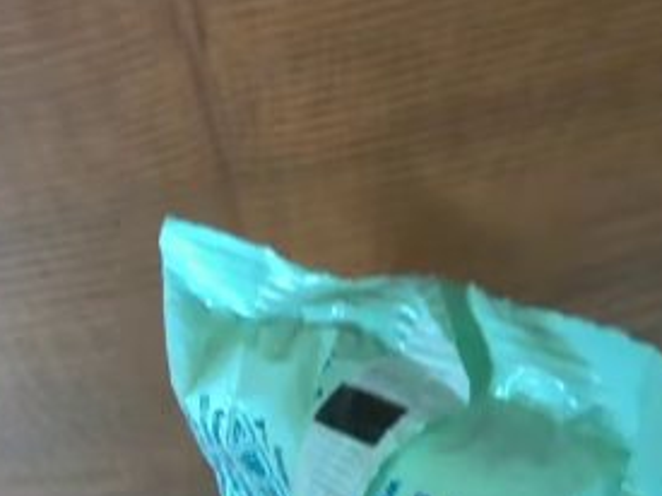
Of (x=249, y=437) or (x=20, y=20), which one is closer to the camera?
(x=249, y=437)

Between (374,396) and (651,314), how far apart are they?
0.273 ft

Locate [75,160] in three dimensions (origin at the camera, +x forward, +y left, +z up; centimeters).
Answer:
(14.8, 4.5, 1.5)

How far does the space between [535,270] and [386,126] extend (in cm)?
3.9

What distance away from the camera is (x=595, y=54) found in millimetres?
145

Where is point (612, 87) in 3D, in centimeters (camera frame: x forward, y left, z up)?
(14.5, -5.4, 3.0)

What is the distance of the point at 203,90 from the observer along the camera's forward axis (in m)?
0.147

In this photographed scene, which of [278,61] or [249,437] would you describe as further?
[278,61]

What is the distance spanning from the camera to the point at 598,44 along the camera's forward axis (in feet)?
0.476

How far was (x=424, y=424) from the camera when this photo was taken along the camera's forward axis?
82 millimetres

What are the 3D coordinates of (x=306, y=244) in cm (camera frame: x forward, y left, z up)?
(14.7, 0.4, 0.0)

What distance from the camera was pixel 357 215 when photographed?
147 mm

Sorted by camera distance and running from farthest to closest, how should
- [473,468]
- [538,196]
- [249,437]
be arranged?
1. [538,196]
2. [249,437]
3. [473,468]

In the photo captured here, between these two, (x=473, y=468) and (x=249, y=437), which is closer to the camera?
(x=473, y=468)

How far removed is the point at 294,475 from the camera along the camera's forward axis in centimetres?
8.8

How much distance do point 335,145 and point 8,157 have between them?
0.058 meters

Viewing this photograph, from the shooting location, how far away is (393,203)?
0.147 metres

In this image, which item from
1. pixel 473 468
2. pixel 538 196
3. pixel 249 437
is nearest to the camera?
pixel 473 468

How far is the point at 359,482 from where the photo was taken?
79 millimetres

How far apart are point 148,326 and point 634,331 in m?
0.093

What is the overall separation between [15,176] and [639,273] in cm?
11.7

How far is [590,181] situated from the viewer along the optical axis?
146 mm

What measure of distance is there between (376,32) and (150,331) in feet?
0.226
